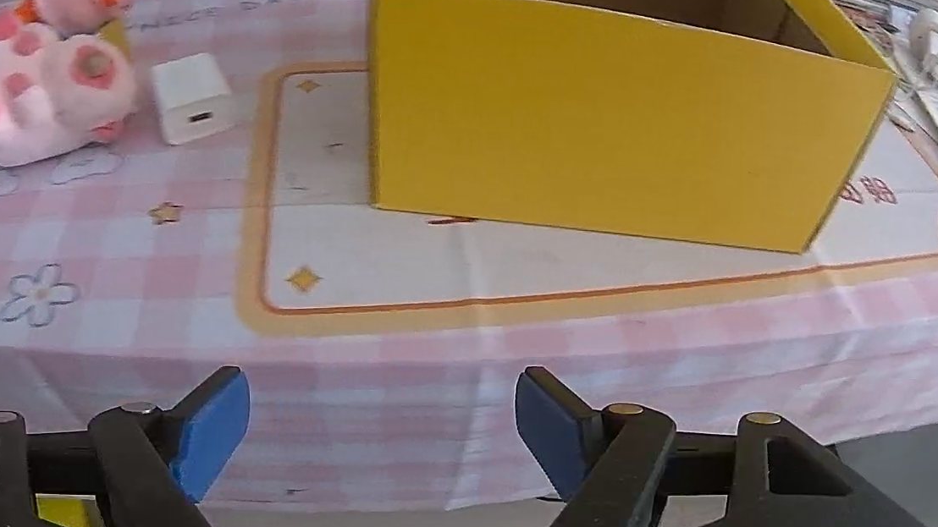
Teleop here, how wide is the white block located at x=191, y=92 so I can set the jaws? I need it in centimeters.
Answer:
~4.1 centimeters.
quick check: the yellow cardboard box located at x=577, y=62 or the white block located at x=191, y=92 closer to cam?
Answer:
The yellow cardboard box.
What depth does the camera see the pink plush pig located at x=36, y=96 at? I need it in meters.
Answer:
~0.293 meters.
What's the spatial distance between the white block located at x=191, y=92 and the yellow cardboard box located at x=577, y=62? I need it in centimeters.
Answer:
~20.8 centimeters.
